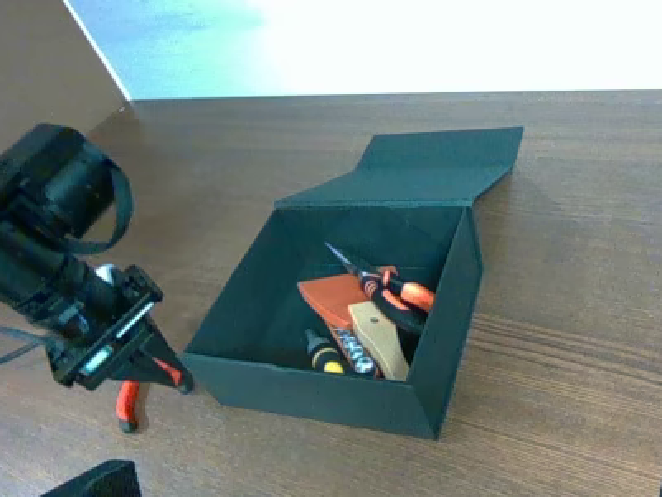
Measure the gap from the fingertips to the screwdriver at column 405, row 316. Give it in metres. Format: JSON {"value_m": 0.370}
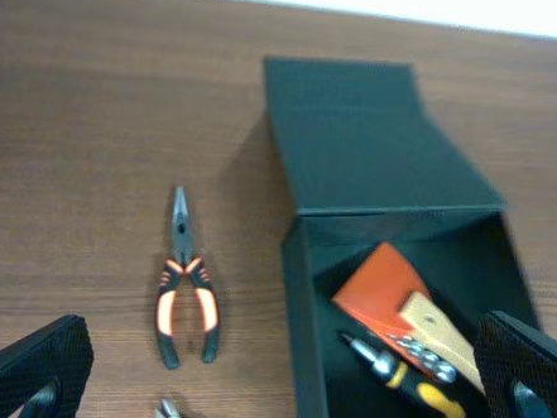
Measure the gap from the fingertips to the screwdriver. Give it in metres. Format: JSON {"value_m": 0.304}
